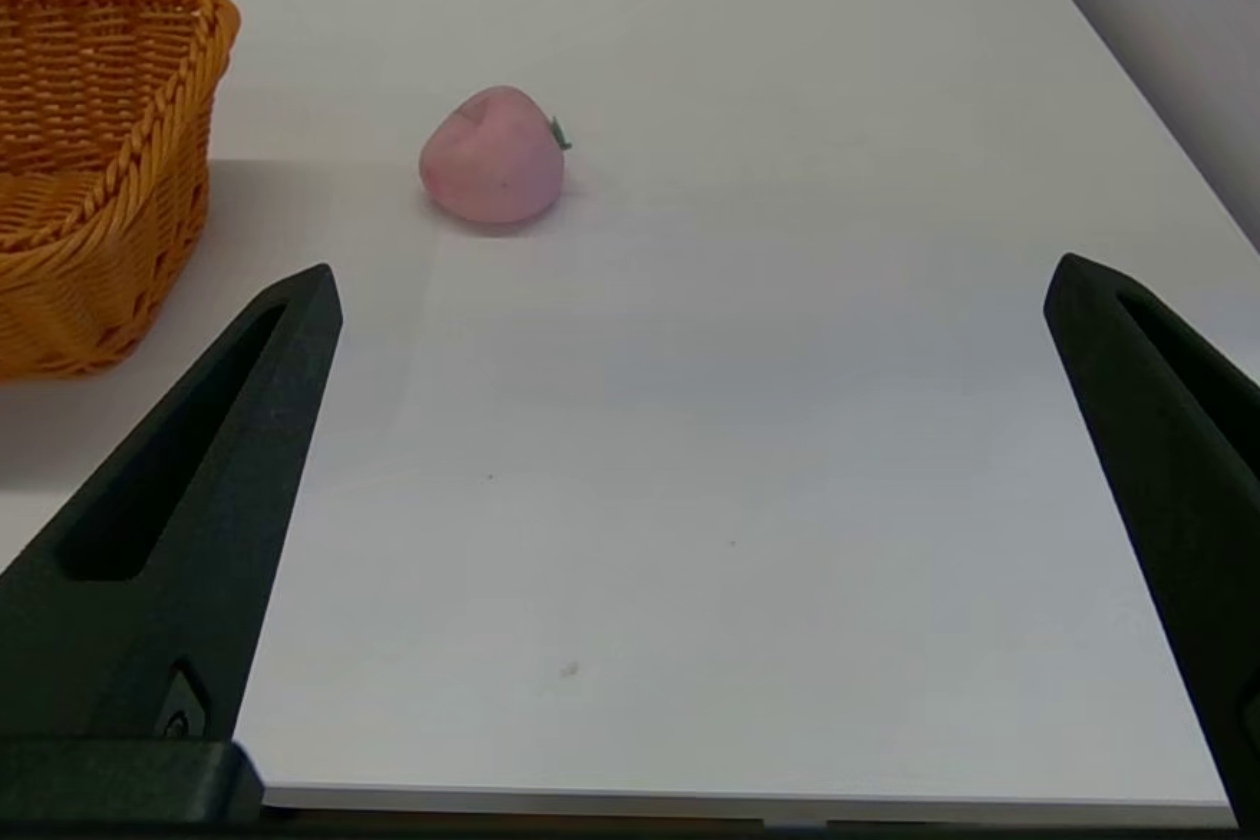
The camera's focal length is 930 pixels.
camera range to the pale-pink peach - 16 inches
